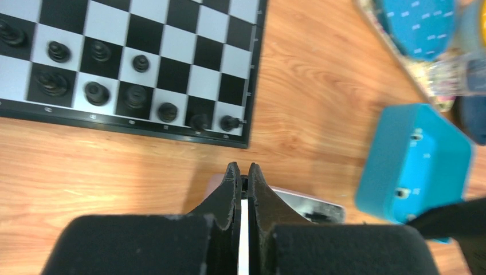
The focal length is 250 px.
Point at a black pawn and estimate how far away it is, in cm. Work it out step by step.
Location: (167, 109)
Endpoints: (157, 112), (177, 112)
Size in pixels = 177 - 157 = 20 px
Physical size ≈ 1.8 cm
Distance from the camera = focal length · physical size / size in pixels = 250 · 1.8 / 20 = 22.5 cm
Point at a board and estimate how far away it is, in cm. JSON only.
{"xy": [196, 37], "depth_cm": 25.4}
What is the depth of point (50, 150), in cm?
21.6
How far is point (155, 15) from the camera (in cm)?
23.5
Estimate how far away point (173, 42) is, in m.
0.243
